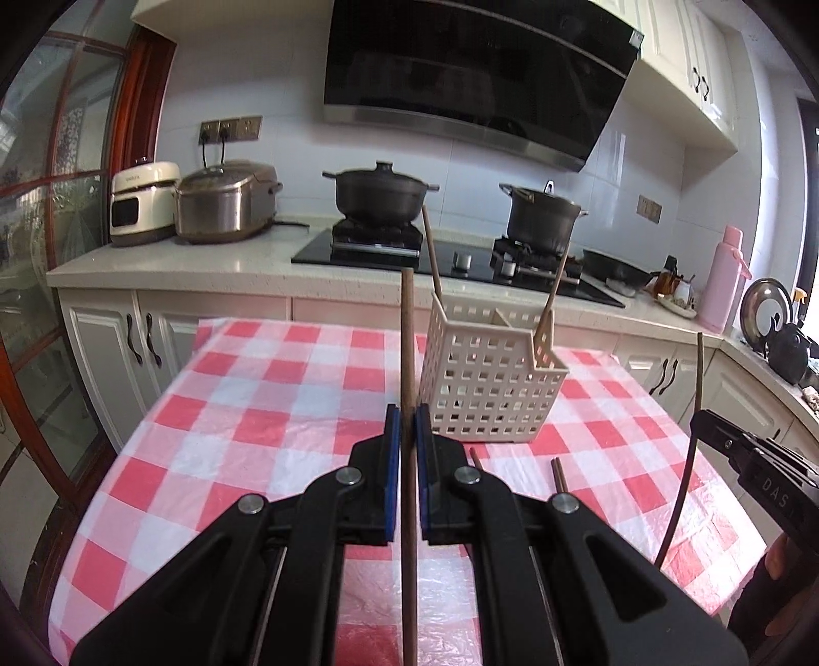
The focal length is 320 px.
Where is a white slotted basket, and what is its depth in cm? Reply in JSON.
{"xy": [490, 382], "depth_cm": 30.0}
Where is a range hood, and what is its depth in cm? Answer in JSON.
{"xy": [524, 77], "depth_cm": 65.2}
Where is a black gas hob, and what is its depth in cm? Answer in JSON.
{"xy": [320, 253], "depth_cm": 62.8}
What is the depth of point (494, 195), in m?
1.03
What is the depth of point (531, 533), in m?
0.06
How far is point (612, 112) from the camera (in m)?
0.87
